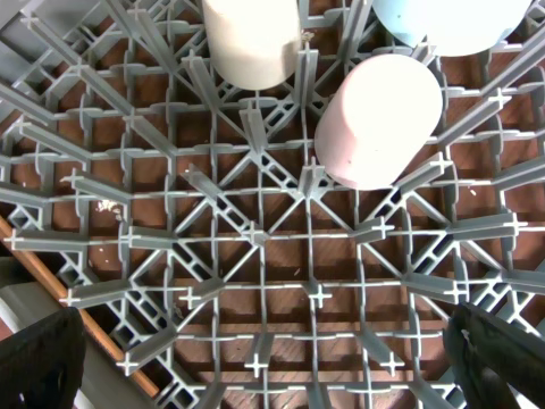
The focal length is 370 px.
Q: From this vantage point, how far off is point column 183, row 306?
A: 29.2 cm.
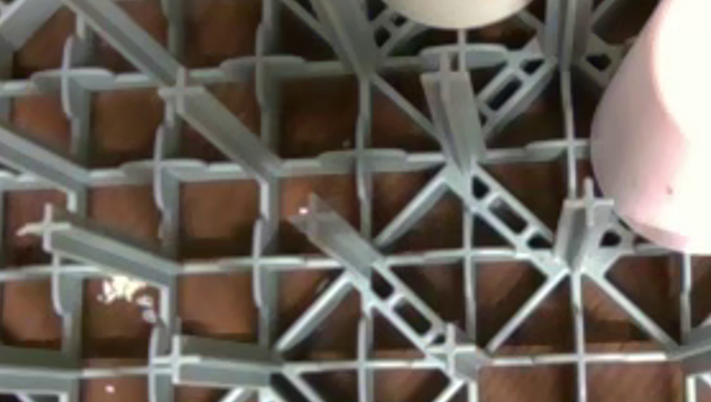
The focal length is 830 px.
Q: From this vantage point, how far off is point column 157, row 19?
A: 34.5 cm.
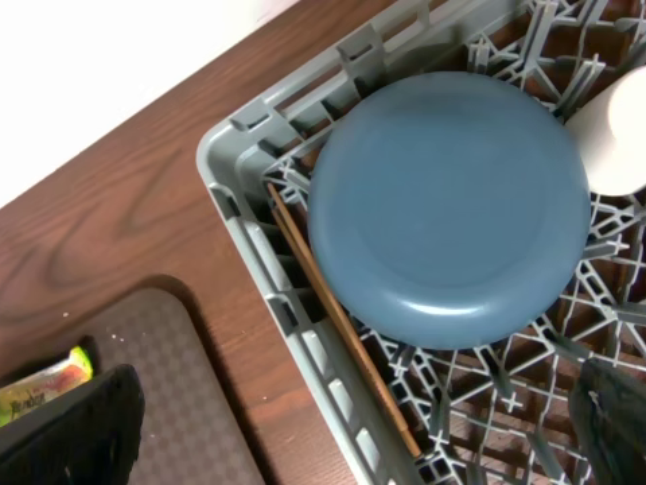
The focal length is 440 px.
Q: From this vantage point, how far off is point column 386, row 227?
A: 27.7 cm.
